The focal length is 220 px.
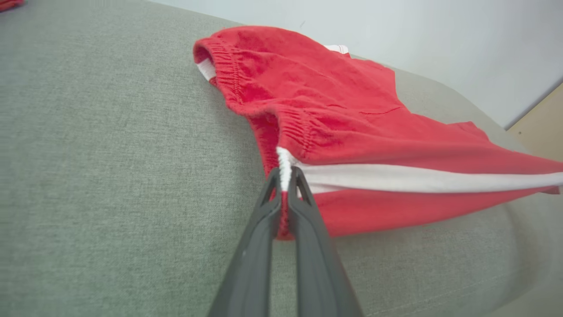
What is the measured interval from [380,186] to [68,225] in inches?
7.55

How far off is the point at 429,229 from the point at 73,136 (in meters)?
0.29

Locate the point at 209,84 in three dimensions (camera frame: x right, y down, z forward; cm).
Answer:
(-7.1, -8.2, 20.8)

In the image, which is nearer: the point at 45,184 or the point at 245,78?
the point at 45,184

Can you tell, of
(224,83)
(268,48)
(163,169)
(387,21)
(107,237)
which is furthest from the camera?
(387,21)

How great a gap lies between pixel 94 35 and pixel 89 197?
0.640ft

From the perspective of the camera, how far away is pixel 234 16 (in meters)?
0.54

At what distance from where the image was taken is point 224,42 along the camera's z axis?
207 mm

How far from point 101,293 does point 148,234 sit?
0.111ft

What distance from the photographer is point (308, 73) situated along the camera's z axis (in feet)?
0.79

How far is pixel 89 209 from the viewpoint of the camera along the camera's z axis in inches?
4.62

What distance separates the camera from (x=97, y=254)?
0.11m

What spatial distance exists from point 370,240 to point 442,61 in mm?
896

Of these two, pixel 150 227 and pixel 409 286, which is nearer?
pixel 150 227

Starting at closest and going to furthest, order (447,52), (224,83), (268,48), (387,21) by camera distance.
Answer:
1. (224,83)
2. (268,48)
3. (387,21)
4. (447,52)

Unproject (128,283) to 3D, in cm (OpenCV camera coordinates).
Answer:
(-7.8, 5.8, 10.5)

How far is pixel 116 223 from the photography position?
0.12m

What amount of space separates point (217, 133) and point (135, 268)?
107 mm

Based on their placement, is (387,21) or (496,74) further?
(496,74)

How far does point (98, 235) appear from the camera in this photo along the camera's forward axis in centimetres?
11.2

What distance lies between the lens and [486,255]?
8.03 inches

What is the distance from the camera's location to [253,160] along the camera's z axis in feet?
0.56

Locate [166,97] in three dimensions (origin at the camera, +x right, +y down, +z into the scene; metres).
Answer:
(-0.099, -0.060, 0.181)
